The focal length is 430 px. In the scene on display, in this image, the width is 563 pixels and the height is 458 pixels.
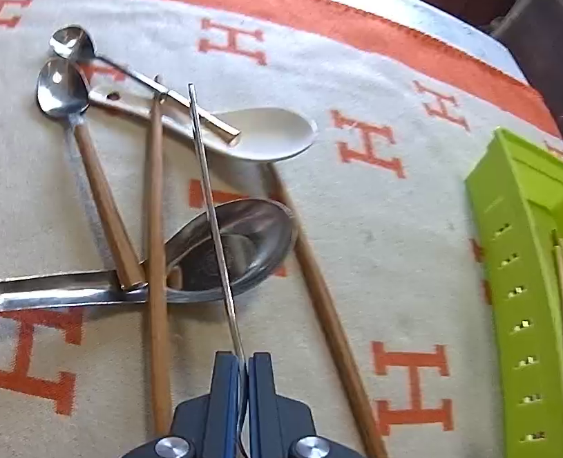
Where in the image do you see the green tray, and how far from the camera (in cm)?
(519, 311), 20.6 cm

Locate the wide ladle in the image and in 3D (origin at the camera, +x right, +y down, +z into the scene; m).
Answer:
[186,262], at (-0.038, 0.013, 0.168)

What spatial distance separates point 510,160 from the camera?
233 mm

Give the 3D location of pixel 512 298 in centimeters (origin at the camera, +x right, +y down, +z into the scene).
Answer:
(13.2, 3.8, 21.4)

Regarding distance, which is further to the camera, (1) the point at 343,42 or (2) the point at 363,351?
(1) the point at 343,42

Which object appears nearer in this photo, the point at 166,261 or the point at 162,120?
the point at 166,261

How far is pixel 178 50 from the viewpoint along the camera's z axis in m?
0.248

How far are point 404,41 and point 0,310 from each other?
0.378m

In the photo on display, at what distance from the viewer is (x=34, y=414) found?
12.7cm

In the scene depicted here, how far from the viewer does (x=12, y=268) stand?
151mm

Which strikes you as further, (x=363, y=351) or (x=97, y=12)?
(x=97, y=12)

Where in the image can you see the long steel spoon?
(211, 200)

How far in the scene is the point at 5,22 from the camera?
8.54 inches

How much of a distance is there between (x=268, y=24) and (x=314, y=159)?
132mm

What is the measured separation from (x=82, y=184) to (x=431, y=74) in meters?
0.302

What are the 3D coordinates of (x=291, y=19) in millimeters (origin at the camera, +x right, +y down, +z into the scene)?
(11, -168, 312)

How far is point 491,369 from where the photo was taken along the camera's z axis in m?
0.208

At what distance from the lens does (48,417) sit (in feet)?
0.421

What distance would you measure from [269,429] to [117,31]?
256 millimetres

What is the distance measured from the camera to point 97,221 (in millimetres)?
174
